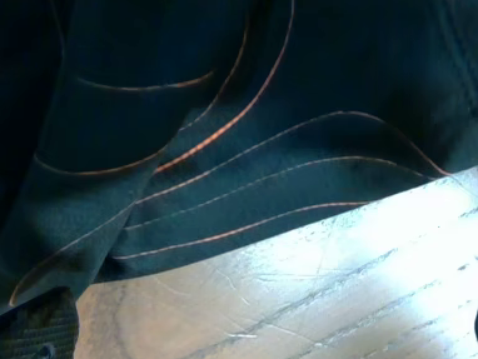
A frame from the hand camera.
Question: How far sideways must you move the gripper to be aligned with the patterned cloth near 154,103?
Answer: 2.3 centimeters to the left, roughly.

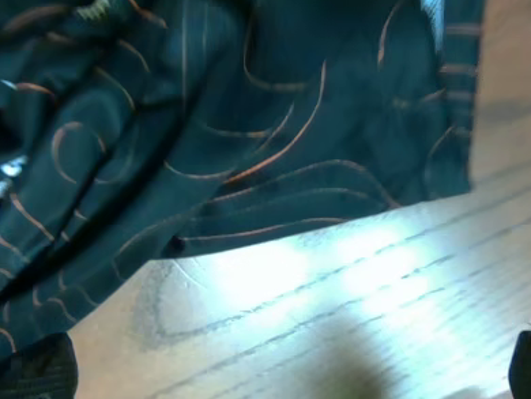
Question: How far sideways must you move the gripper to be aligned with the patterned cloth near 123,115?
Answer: 5.8 centimeters to the left, roughly.

